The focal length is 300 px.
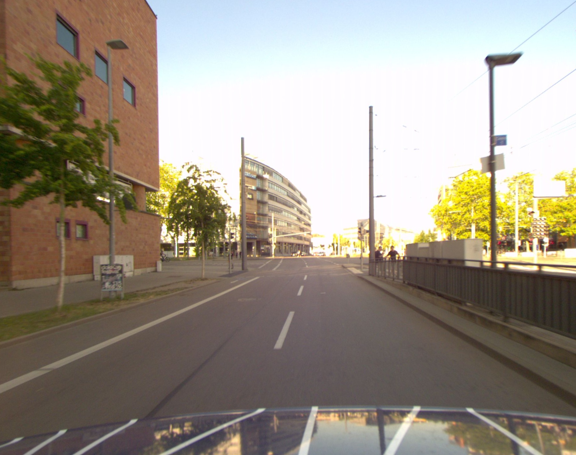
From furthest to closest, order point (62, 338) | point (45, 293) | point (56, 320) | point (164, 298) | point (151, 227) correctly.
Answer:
point (151, 227) > point (45, 293) > point (164, 298) > point (56, 320) > point (62, 338)

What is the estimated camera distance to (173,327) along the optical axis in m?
7.27

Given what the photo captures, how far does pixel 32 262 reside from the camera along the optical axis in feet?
46.0

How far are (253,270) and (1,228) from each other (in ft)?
57.2

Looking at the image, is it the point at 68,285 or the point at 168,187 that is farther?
the point at 168,187

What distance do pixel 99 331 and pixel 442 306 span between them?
7.98 metres

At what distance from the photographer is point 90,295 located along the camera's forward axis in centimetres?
1267

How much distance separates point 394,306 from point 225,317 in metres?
4.73

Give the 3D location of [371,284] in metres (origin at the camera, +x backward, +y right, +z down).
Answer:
(-12.66, 3.72, 2.51)

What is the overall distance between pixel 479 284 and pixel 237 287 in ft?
38.0

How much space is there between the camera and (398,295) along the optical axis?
958cm

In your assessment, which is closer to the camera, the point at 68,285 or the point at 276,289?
the point at 276,289

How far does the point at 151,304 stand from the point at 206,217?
29.2 ft

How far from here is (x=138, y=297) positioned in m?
12.3

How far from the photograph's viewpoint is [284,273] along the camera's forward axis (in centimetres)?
2277

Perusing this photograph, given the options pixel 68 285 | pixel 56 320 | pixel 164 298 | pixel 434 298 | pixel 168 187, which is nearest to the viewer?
pixel 434 298

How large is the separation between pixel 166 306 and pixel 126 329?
3.25 metres

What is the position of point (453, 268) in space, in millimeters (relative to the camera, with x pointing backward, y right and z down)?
(-6235, 3660, 903)

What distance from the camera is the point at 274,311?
8.50 meters

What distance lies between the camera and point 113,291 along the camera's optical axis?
10.6 metres

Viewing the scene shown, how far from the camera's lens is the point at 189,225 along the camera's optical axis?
18243 millimetres

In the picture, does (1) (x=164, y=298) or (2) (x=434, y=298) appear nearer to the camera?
(2) (x=434, y=298)

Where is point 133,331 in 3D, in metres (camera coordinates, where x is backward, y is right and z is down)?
(-7.06, -3.47, 2.40)
